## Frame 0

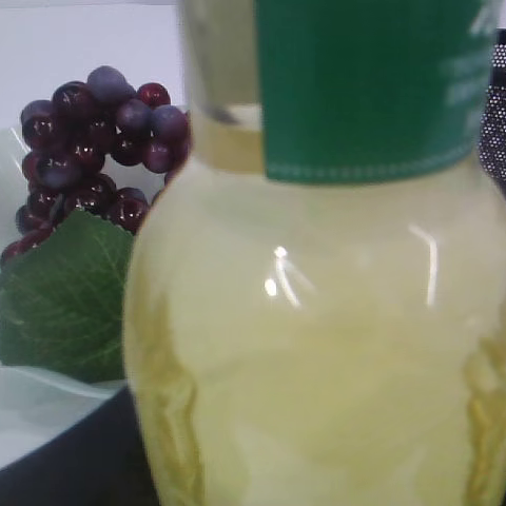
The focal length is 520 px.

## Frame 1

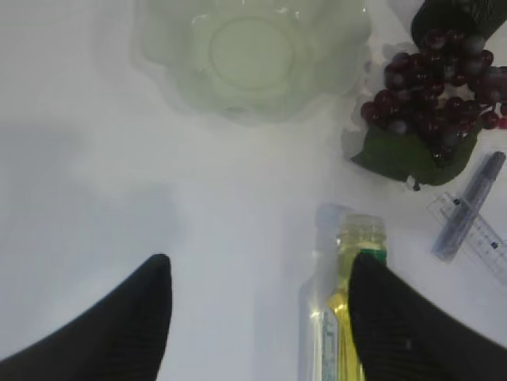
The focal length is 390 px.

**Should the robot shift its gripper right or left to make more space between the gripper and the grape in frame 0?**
Right

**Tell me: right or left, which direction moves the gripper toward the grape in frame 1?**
Right

